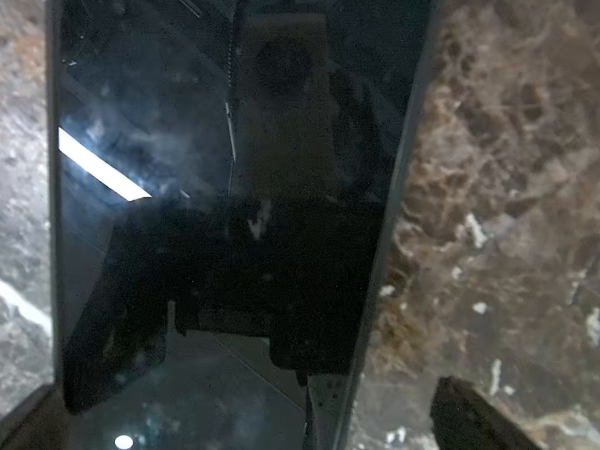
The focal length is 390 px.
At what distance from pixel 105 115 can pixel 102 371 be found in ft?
0.21

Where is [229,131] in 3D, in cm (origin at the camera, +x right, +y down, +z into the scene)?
(-1.6, -2.0, 8.5)

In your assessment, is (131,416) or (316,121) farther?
(131,416)

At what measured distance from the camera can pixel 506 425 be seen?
3.42 inches

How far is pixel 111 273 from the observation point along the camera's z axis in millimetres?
94

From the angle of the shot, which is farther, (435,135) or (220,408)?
(220,408)

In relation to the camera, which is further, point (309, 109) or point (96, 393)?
point (96, 393)

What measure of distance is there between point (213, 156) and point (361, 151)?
34 millimetres

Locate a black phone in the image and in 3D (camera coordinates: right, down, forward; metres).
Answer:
(237, 138), at (-0.014, -0.019, 0.086)

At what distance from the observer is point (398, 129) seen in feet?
0.29

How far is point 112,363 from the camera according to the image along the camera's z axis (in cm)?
10.3

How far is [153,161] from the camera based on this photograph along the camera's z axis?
0.09 metres

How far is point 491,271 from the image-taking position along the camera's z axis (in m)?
0.10

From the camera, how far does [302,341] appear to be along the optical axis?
10.6 cm

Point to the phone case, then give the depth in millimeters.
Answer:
(414, 125), 90 millimeters

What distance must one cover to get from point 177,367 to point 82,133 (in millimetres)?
62

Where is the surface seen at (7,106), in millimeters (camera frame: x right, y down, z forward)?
(-66, -25, 79)

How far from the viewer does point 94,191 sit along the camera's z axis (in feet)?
0.28

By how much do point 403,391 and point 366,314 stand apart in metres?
0.03
